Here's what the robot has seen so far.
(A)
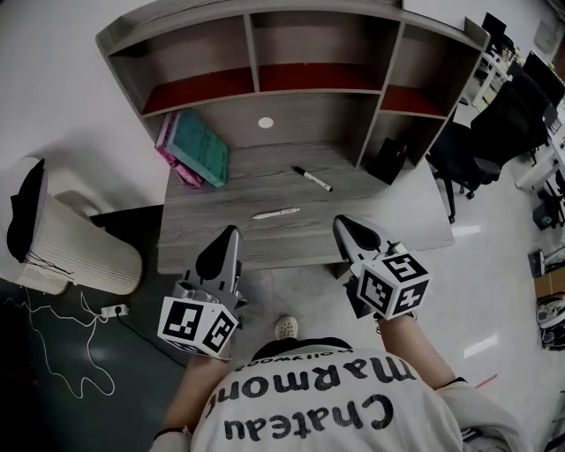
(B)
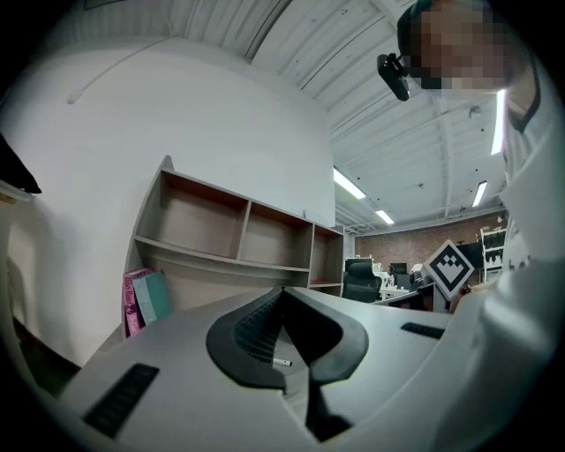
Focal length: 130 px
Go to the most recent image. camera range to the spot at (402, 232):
13.1 ft
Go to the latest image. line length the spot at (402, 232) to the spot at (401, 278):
11.4 ft
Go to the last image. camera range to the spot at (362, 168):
7.4 ft
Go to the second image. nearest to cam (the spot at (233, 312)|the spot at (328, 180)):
the spot at (233, 312)
